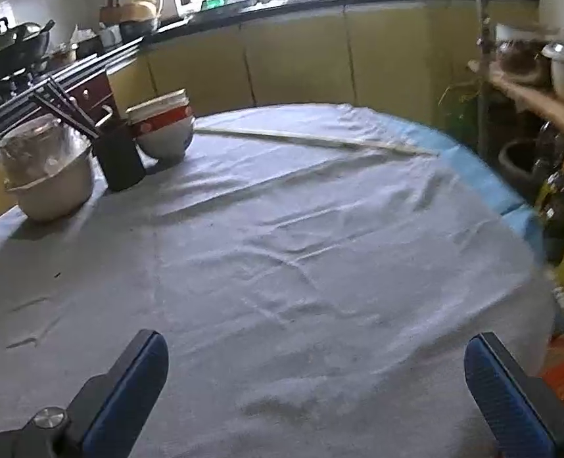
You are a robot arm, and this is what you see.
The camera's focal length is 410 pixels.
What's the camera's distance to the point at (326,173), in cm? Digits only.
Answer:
55.4
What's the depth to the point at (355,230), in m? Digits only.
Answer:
0.435
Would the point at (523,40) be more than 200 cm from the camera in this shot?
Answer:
No
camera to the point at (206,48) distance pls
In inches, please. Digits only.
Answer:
60.7
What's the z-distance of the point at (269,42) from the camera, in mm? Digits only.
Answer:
1513
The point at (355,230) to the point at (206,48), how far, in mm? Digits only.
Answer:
1393
